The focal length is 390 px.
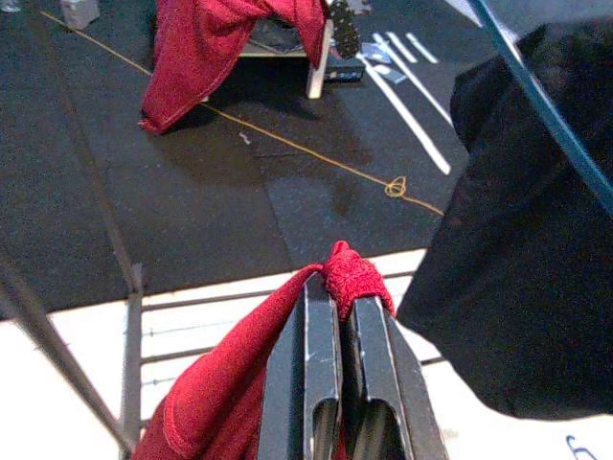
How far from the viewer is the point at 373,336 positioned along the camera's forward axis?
0.077 meters

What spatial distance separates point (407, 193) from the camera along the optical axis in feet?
4.142

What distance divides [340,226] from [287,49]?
65.6cm

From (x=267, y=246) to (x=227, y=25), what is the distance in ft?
1.996

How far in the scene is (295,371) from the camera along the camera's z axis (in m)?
0.075

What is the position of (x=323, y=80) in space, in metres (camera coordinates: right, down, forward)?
(0.062, -0.593, 1.540)

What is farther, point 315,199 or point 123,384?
point 315,199

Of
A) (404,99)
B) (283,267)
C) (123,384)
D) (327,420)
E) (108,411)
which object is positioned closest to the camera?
(327,420)

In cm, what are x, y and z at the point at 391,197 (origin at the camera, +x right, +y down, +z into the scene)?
(26.6, -10.0, 123.7)

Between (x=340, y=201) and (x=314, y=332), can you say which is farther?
(x=340, y=201)

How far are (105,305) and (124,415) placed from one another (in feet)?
1.021

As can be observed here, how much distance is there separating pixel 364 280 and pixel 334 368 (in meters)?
0.024

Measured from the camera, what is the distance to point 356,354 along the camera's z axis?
0.247 ft

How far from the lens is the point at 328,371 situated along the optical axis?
2.82 inches

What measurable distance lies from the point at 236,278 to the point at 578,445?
908mm

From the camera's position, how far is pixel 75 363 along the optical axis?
372 millimetres

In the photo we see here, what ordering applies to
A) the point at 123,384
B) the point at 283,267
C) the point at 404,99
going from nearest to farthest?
the point at 123,384, the point at 283,267, the point at 404,99

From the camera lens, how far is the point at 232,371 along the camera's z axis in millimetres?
109

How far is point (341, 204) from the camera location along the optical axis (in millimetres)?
1180

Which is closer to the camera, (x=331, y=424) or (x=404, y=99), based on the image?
(x=331, y=424)

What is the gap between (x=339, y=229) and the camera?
44.04 inches

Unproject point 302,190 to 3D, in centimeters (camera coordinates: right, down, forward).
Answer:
(-1.7, -11.9, 118.7)

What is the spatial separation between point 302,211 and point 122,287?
51.2 cm
